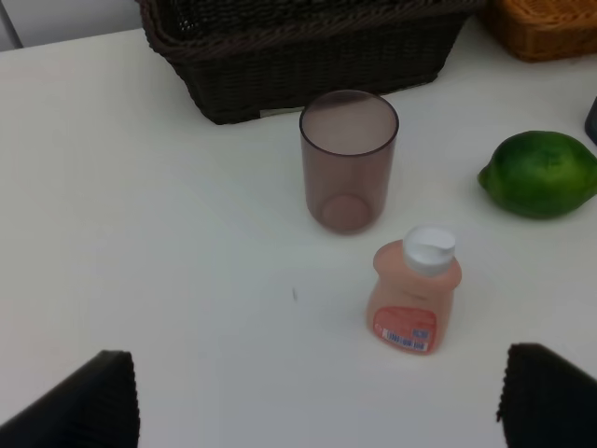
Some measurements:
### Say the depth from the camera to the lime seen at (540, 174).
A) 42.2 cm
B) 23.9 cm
A) 42.2 cm

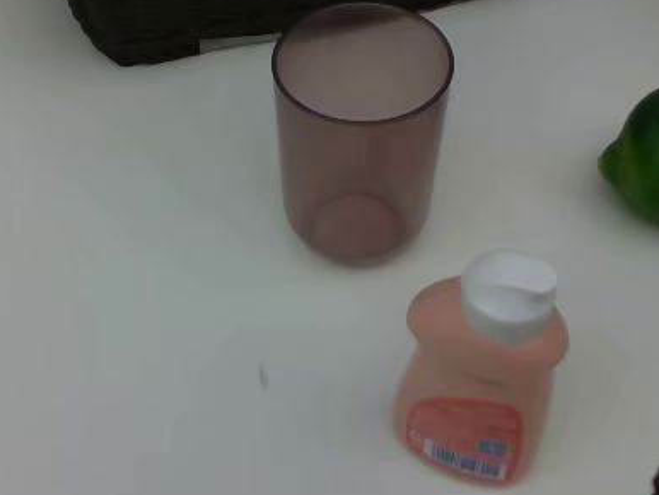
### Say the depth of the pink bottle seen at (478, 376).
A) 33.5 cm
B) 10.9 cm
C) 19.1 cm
A) 33.5 cm

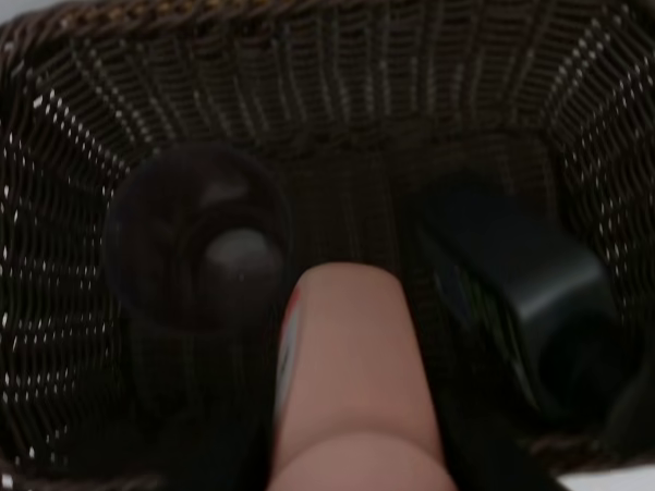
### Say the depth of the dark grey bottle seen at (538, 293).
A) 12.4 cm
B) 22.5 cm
B) 22.5 cm

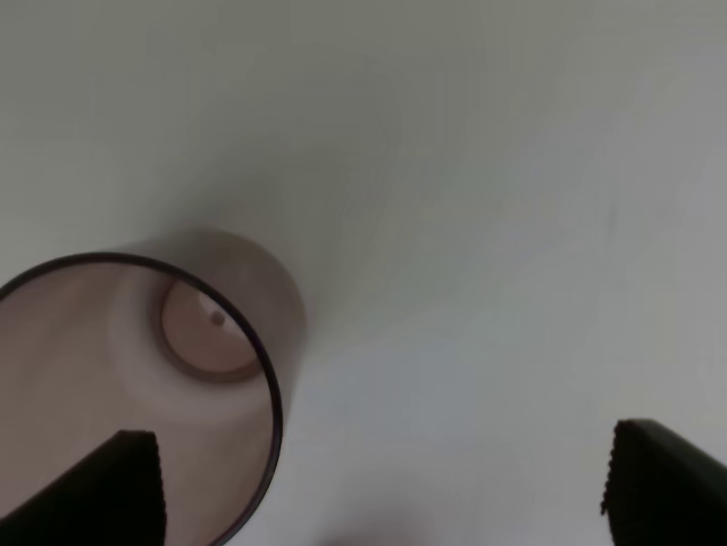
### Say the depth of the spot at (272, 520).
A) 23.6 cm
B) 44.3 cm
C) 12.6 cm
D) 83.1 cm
A) 23.6 cm

